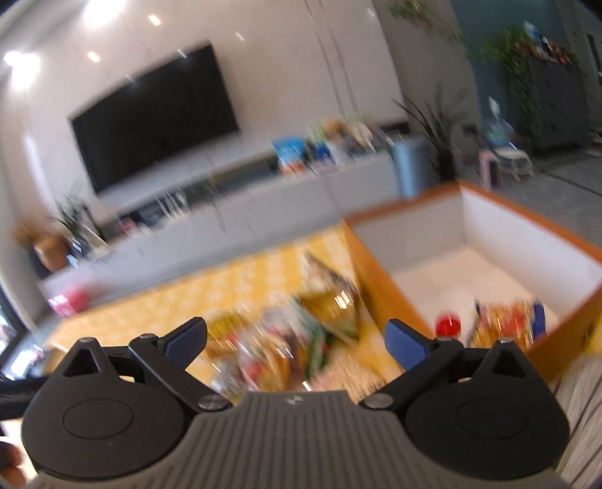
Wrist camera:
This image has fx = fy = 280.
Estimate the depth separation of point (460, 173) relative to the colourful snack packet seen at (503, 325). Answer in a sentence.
Compared with the colourful snack packet seen at (503, 325), point (460, 173) is farther from the lens by 1.54 metres.
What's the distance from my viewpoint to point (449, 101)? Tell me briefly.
Along the camera's viewing axis, point (449, 101) is 1.66 metres out.
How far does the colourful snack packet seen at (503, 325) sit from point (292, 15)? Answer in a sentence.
Measured point to point, point (292, 15) and the colourful snack packet seen at (503, 325) are 1.97 metres apart.
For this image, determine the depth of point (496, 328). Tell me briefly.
From the lens, point (496, 328) is about 0.23 metres away.
